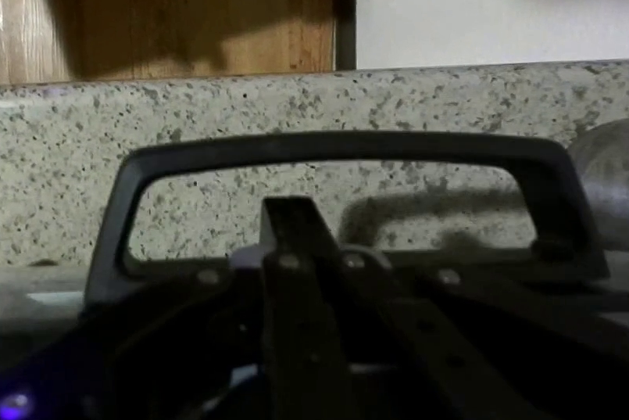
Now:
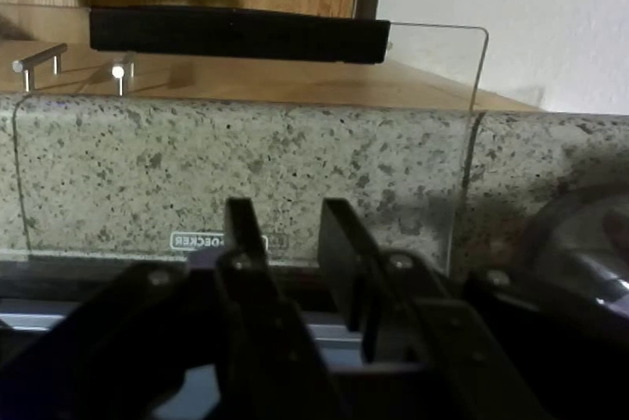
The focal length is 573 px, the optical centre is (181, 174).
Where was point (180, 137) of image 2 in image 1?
[198, 110]
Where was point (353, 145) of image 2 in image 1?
[369, 104]
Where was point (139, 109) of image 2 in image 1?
[155, 86]
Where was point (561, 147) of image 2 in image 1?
[571, 89]
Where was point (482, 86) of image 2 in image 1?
hidden
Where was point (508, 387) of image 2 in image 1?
on the gripper
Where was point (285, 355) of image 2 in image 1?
on the gripper
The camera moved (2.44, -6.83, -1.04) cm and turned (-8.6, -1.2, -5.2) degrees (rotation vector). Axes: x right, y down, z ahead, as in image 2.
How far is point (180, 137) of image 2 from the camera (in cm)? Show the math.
Match in image 1: (198, 110)
Lens distortion: small
With the camera's turn undone = (198, 110) rotated by (8.6, 1.2, 5.2) degrees = (221, 23)
Parallax in y = 23 - 137 = -114 px
Pixels from centre = 23 - 174 = -151 px
Depth = (focal length * move down - pixels from centre * move ahead) / parallax = (573 * (-6.83) - (-151) * (-1.04)) / (-114) = (-3913.59 - 157.04) / (-114) = -4070.63 / (-114) = 35.7 cm
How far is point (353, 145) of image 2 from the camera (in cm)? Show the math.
Match in image 1: (369, 104)
Lens distortion: small
With the camera's turn undone = (369, 104) rotated by (8.6, 1.2, 5.2) degrees = (398, 32)
Parallax in y = 32 - 145 = -113 px
Pixels from centre = 32 - 174 = -142 px
Depth = (focal length * move down - pixels from centre * move ahead) / parallax = (573 * (-6.83) - (-142) * (-1.04)) / (-113) = (-3913.59 - 147.68) / (-113) = -4061.27 / (-113) = 35.9 cm
